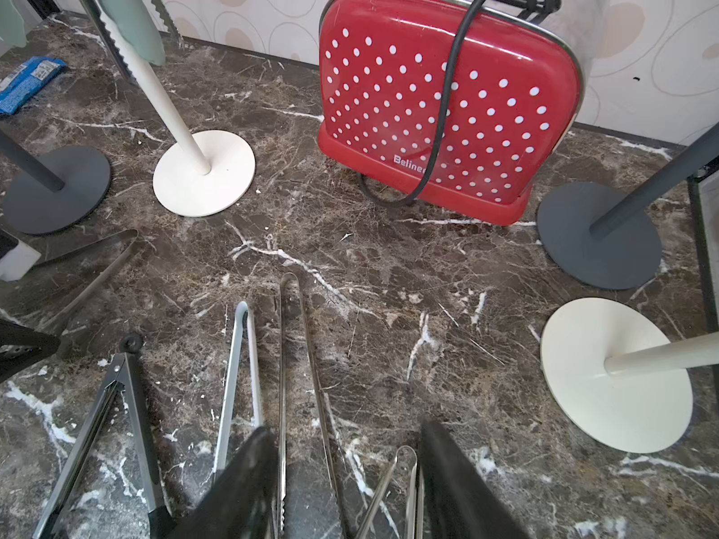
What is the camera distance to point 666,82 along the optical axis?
0.41 m

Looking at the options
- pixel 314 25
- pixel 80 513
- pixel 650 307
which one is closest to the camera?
pixel 80 513

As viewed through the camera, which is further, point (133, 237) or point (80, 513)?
point (133, 237)

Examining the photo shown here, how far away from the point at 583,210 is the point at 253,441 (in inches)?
17.66

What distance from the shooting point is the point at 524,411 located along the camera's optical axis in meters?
0.30

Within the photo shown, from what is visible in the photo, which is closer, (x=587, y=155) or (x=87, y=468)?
(x=87, y=468)

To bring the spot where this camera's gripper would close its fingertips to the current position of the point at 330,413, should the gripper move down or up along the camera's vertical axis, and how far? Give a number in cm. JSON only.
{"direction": "down", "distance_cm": 8.2}

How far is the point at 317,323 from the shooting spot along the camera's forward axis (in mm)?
332

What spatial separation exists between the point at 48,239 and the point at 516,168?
55.9cm

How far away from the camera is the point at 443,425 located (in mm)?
297

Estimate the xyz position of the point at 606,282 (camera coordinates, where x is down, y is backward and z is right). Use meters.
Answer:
(0.014, -0.352, 0.277)

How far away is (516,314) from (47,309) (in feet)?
1.75

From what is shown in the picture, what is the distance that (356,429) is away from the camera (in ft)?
0.96

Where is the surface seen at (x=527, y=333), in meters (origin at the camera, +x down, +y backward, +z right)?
(0.064, -0.333, 0.179)

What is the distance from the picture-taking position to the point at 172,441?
28.5cm

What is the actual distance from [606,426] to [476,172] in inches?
10.24

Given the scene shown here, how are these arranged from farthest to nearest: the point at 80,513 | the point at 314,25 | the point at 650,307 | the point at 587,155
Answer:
1. the point at 314,25
2. the point at 587,155
3. the point at 650,307
4. the point at 80,513

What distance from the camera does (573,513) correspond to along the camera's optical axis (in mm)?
272

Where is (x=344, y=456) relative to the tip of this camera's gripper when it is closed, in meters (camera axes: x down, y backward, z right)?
(0.113, -0.188, -0.011)

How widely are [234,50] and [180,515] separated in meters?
0.62

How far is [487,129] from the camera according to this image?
0.28 m

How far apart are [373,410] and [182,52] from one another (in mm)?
622

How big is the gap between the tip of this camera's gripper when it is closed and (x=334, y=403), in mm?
220

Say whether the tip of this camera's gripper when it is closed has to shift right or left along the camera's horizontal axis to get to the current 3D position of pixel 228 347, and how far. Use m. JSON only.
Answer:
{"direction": "left", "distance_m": 0.138}

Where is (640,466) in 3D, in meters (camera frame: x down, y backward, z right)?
(0.168, -0.287, 0.255)

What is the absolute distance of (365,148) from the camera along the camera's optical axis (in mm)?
369
